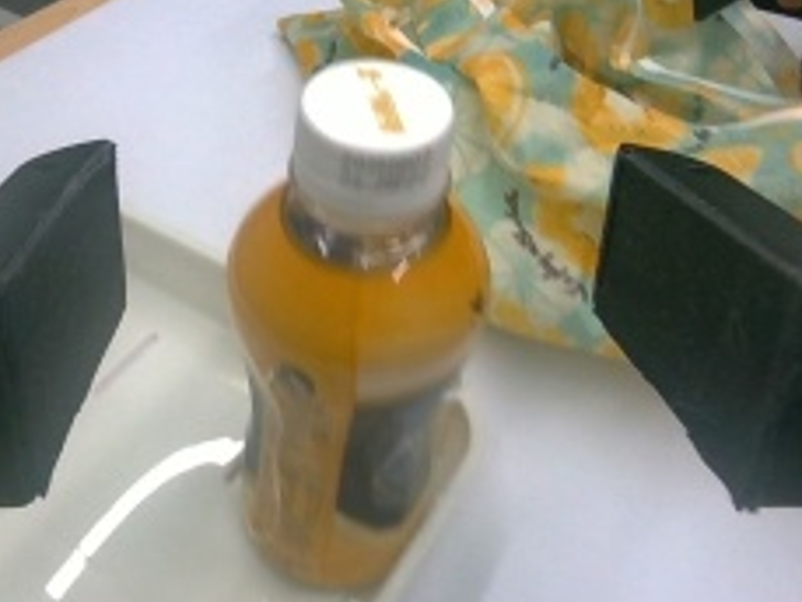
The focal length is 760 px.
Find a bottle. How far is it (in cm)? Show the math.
Pixel: (358, 271)
Endpoints: (236, 323), (478, 323)
Size in pixels = 478 − 236 = 242 px
True size ≈ 5.4 cm
Distance from the camera = focal length × true size ÷ size in pixels = 760 × 5.4 ÷ 242 = 17.0 cm
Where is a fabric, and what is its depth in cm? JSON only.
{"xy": [597, 54], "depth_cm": 42.1}
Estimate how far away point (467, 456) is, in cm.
23.7
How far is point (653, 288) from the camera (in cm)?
9.4
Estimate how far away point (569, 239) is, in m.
0.274
